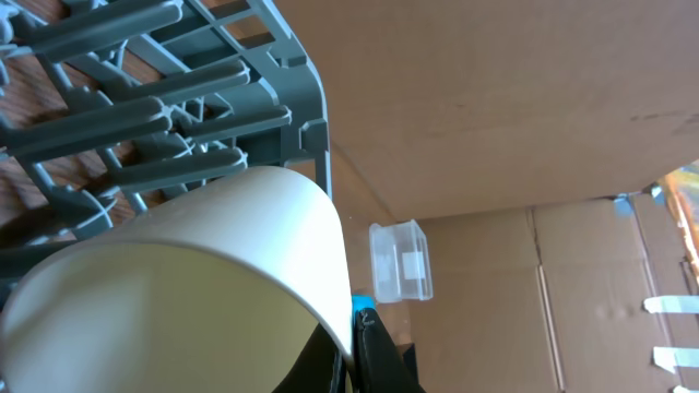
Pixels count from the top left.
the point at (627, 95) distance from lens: 541 mm
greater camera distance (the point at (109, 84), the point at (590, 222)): the point at (590, 222)
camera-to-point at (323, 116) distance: 300 mm
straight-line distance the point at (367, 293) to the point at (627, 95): 562 mm
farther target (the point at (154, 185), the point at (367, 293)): the point at (367, 293)
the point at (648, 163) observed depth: 815 mm
